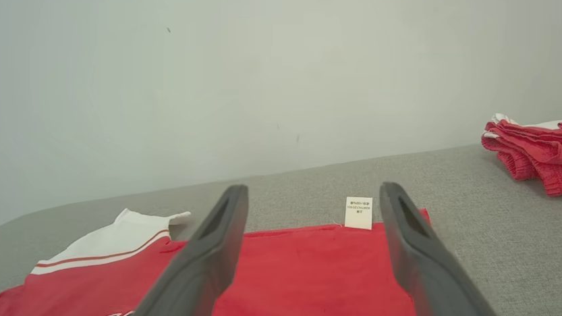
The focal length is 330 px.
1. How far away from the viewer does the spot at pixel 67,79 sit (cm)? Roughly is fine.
roughly 73 centimetres
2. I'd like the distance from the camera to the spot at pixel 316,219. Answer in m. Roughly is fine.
roughly 0.35 metres
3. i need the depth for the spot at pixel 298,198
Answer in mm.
roughly 411 millimetres
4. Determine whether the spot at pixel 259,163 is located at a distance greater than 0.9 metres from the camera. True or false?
false
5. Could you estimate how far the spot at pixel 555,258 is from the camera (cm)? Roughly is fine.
roughly 22 centimetres
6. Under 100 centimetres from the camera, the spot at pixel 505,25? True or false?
true
